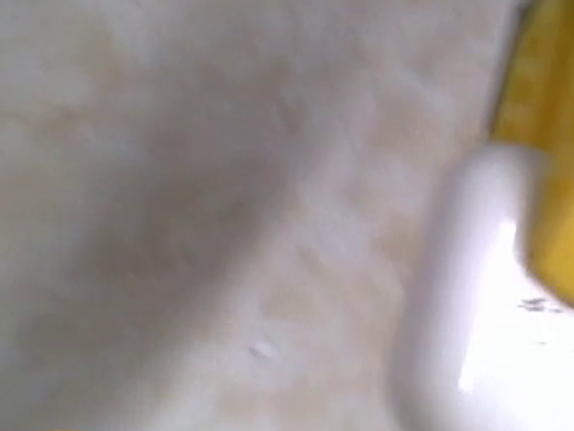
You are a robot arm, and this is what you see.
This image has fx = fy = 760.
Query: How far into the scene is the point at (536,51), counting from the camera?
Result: 16.5 centimetres
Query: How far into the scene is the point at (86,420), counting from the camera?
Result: 29.8 centimetres
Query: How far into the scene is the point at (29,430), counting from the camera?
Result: 29.2 centimetres
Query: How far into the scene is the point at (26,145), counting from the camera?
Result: 36.6 centimetres
